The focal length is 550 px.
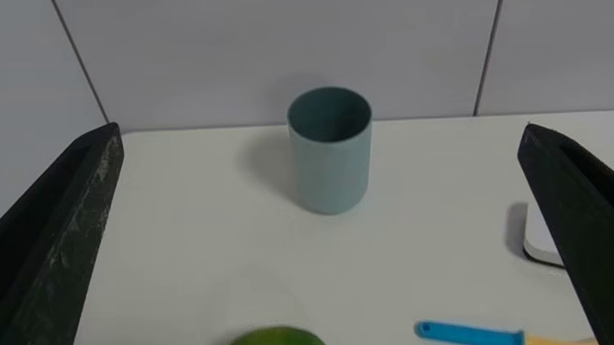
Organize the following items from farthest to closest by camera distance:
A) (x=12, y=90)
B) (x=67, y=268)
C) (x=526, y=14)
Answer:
(x=526, y=14)
(x=12, y=90)
(x=67, y=268)

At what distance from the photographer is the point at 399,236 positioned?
0.496m

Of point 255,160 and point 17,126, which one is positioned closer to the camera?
point 17,126

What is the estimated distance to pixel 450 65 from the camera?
53.1cm

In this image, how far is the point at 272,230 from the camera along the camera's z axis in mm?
509

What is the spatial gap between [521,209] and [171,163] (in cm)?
34.6

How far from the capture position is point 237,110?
584 millimetres

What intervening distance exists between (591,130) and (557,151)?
1.658ft

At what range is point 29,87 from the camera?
1.479 ft

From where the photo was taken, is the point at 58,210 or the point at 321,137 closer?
the point at 58,210

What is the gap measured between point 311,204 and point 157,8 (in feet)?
0.748

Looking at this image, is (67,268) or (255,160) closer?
(67,268)

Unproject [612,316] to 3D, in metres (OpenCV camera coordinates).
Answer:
(0.050, 0.023, 0.092)

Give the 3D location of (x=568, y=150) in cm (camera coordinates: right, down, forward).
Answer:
(5.1, -0.5, 11.0)

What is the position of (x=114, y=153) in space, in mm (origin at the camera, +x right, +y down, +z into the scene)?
(-42, -4, 116)

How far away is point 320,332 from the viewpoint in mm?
445

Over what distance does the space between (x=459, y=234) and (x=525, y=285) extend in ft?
0.218

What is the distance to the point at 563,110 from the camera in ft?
1.896

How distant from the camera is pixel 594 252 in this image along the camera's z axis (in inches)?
3.81

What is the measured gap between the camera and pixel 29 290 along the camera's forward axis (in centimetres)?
7.4

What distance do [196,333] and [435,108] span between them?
1.080 ft

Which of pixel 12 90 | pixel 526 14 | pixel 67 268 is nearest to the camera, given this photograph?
pixel 67 268

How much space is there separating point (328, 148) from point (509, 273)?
187 millimetres
